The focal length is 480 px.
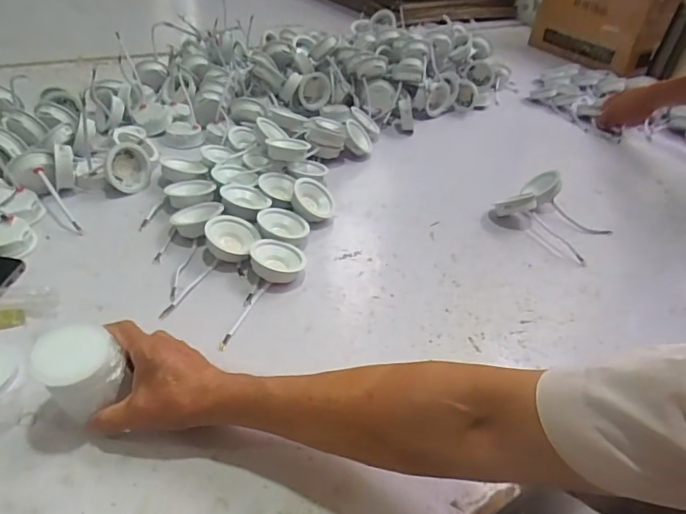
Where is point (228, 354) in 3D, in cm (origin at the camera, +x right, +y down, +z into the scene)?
(-12.0, 10.2, 50.2)

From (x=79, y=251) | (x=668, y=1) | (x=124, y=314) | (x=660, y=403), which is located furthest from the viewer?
(x=668, y=1)

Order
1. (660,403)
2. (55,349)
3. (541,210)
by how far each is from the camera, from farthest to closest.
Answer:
(541,210) > (55,349) > (660,403)

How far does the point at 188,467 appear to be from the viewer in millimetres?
410

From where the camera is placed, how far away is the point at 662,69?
1.24m

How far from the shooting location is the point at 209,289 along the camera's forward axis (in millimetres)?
574

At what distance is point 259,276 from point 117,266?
0.585ft

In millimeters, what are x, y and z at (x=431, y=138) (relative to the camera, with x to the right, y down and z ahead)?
(189, -254, 1033)

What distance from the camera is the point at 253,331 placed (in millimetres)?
524

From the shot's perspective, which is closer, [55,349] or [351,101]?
[55,349]

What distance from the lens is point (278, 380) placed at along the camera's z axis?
0.40 metres

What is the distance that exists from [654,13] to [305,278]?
50.07 inches

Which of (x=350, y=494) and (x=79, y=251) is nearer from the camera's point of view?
(x=350, y=494)

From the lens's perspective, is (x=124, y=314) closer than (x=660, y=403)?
No

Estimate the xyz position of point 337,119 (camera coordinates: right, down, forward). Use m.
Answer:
(-0.011, -0.268, 0.938)

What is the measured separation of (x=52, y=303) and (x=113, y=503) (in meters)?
0.25

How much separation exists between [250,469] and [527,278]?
43.3 centimetres

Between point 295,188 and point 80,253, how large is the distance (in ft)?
0.95

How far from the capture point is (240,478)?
15.97 inches

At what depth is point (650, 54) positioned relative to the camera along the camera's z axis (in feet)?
4.36

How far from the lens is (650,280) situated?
0.67m

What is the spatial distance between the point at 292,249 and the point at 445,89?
602mm

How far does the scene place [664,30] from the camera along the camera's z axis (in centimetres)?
128.7
